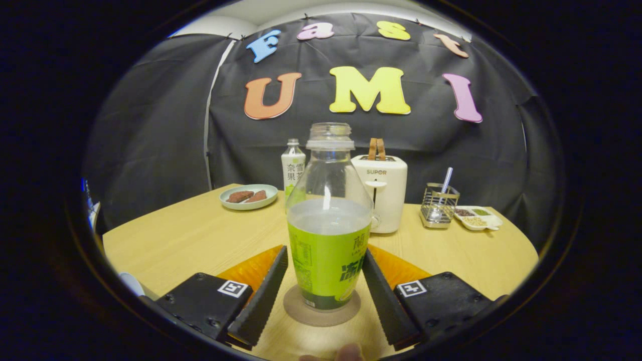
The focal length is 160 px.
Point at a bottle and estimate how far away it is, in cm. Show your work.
Pixel: (328, 203)
Endpoints: (287, 217), (372, 217)
Apparent size = 372 − 287 = 85 px
Real size ≈ 6.3 cm
Distance from the camera = focal length × real size / apparent size = 160 × 6.3 / 85 = 11.9 cm
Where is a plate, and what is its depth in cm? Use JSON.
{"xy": [271, 189], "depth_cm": 58.1}
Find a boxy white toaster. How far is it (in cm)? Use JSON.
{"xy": [382, 173], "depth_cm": 28.7}
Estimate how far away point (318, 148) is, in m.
0.116
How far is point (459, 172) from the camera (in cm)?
47.9
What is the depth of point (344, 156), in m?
0.119
